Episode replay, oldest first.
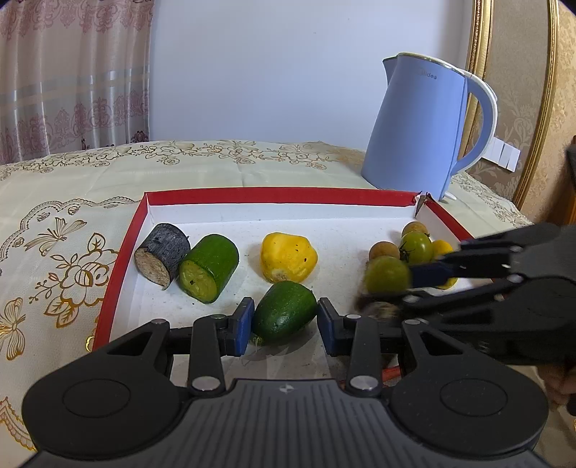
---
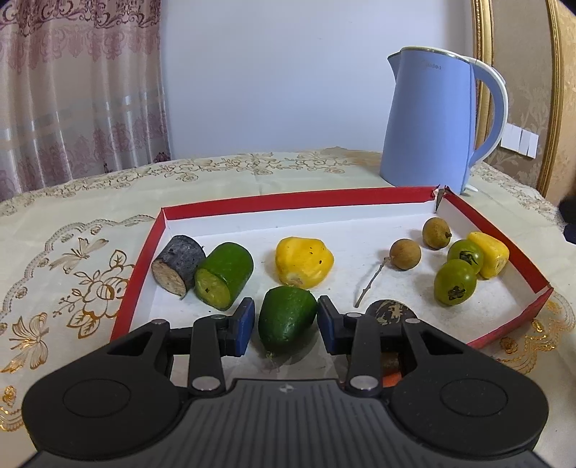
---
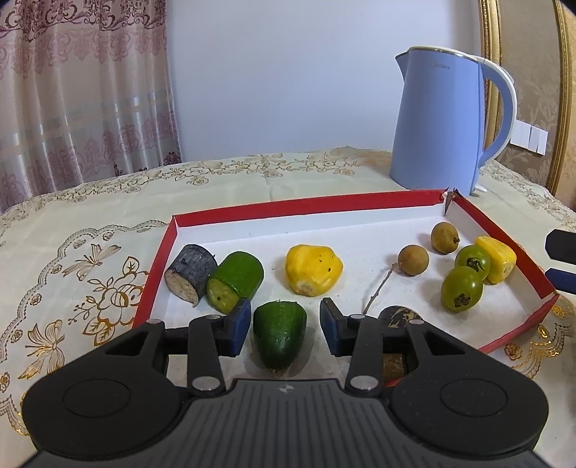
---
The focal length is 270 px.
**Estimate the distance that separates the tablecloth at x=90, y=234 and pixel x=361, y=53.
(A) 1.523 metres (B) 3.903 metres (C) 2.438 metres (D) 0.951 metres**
D

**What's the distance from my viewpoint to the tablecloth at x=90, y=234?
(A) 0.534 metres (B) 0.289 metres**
B

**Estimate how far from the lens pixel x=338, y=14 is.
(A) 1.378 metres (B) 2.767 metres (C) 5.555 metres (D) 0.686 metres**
D

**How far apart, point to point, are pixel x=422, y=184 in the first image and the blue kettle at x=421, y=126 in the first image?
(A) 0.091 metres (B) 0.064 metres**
A

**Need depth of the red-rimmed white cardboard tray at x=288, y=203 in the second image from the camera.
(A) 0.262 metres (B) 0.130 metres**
A

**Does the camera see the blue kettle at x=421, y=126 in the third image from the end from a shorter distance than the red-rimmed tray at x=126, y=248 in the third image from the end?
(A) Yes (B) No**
B

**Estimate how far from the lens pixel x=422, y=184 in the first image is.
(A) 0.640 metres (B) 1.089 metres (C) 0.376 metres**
C

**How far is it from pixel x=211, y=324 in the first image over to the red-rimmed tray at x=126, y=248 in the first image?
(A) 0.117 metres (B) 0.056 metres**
A

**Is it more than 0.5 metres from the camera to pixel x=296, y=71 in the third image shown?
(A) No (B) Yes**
B

